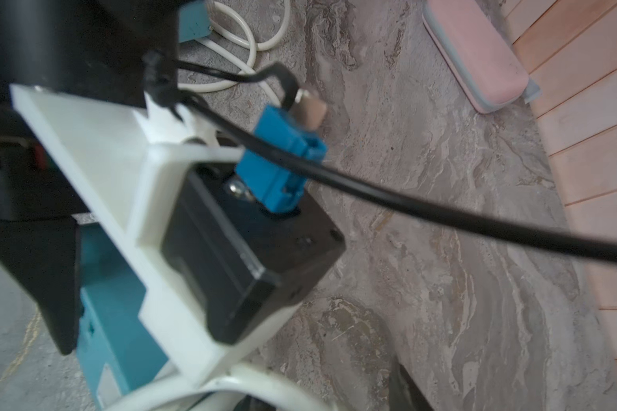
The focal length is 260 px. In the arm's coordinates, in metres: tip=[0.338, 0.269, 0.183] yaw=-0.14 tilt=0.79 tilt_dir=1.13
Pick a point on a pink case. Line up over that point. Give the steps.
Pink case: at (483, 62)
Where the gripper would land: (286, 339)
Gap right in the picture ≈ 0.237 m
Gap up in the picture ≈ 0.323 m
Picture right, in the arm's axes = (cos(yaw), sin(yaw)) = (cos(-0.14), sin(-0.14)) = (0.990, -0.140)
Picture up, in the arm's axes = (-sin(yaw), cos(yaw)) = (0.140, 0.990)
Move = gap right · picture right + gap up · picture up = 0.237 · (0.990, -0.140) + 0.323 · (0.140, 0.990) = (0.280, 0.287) m
Goal = tip + move = (0.338, 0.269) + (0.280, 0.287) = (0.618, 0.556) m
Length of the move = √(0.280² + 0.287²) = 0.401 m
Lined up before the move (within 0.02 m)? 0.401 ≥ 0.02, so no
